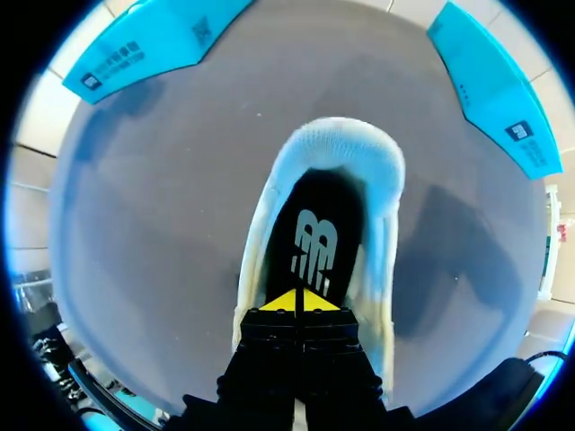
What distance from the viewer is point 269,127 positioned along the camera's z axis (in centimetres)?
16.8

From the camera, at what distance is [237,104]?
167mm

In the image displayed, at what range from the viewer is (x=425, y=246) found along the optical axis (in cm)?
17.2

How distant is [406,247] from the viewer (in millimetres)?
171

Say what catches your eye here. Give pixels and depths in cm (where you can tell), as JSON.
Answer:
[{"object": "shoe", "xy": [335, 141]}, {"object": "black insole", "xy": [312, 235], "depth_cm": 11.5}]

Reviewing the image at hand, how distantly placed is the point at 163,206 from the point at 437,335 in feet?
1.219

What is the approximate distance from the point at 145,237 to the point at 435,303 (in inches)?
13.77

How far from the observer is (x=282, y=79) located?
17.0 cm

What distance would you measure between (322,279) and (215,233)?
108mm

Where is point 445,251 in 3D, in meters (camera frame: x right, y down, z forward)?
(0.170, 0.037, 0.173)

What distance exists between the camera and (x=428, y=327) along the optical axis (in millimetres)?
171

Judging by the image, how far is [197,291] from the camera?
0.162 meters

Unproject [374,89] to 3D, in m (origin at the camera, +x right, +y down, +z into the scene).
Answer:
(0.088, -0.158, 0.174)

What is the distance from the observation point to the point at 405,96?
0.577 ft

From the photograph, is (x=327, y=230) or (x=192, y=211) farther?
(x=192, y=211)

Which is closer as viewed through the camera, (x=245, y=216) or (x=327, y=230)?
(x=327, y=230)

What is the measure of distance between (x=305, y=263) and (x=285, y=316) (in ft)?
0.146
